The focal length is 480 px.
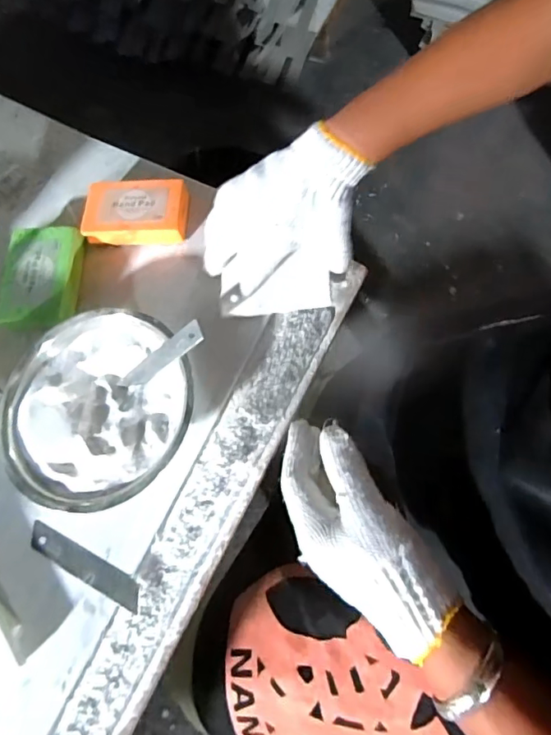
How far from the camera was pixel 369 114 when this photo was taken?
0.344 metres

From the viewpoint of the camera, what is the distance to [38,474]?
1.317 feet

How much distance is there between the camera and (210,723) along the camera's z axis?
53.3 centimetres

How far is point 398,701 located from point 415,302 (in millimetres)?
950

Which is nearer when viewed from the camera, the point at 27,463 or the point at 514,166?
the point at 27,463

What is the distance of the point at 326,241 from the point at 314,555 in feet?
0.759

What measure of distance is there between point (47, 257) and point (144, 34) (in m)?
1.292

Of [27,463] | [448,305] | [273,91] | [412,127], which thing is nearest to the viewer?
[412,127]

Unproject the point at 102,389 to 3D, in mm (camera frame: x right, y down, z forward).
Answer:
(-142, 10, 426)

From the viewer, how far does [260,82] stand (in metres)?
1.333

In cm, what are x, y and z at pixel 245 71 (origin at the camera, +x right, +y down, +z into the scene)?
(-9.4, -92.0, 130.6)

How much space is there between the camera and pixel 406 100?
33.4 cm

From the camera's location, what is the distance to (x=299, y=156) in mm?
363

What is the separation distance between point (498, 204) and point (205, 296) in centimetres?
119.2

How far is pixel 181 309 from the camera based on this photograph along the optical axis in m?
0.452

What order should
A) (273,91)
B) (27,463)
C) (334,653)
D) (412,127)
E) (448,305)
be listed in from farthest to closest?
(273,91)
(448,305)
(334,653)
(27,463)
(412,127)

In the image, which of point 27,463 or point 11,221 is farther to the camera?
point 11,221

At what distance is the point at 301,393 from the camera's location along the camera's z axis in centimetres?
44.9

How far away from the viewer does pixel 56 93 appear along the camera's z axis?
1.609 m

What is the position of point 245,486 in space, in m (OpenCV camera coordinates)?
(-0.021, 0.088, 0.434)

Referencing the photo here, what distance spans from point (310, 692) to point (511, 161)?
1.359m

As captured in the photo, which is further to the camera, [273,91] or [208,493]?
[273,91]

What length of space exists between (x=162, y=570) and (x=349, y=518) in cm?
16.4
